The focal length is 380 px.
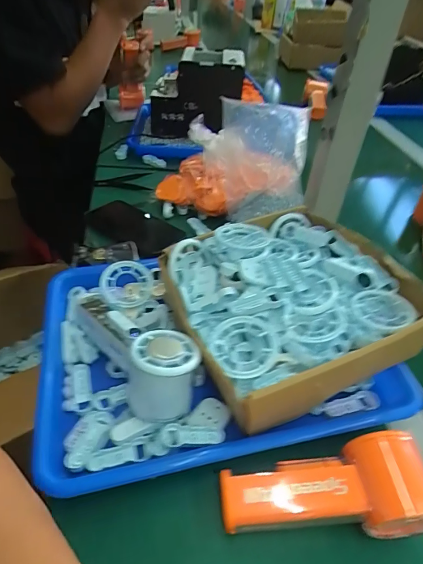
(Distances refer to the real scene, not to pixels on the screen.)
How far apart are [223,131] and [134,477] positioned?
1.527ft

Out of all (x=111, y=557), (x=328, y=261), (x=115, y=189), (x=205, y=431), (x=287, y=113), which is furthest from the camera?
(x=115, y=189)

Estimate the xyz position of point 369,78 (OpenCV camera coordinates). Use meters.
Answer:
(0.159, -0.205, 0.386)

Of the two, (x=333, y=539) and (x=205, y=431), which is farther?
(x=205, y=431)

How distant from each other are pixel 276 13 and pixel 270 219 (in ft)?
5.744

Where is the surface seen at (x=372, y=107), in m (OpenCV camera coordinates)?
(0.175, -0.189, 0.416)

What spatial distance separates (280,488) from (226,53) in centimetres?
72.7

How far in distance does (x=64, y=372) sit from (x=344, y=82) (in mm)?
404

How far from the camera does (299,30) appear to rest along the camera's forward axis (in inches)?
46.87

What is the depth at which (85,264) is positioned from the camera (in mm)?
465

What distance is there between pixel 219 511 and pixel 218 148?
0.481 meters

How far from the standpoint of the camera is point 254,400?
0.932 ft

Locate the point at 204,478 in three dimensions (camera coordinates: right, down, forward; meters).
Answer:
(-0.006, 0.153, 0.299)

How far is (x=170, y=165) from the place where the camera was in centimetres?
70.4

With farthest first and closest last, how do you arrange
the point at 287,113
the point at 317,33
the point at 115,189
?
1. the point at 317,33
2. the point at 115,189
3. the point at 287,113

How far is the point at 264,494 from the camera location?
0.919ft

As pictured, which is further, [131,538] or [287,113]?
[287,113]

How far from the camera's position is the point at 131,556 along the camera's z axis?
277mm

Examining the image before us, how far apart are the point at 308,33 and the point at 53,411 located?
1.297 meters

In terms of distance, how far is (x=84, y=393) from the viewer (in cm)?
36.0

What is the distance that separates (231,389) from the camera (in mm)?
308

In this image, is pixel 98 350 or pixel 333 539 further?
pixel 98 350

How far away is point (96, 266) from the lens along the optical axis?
454mm
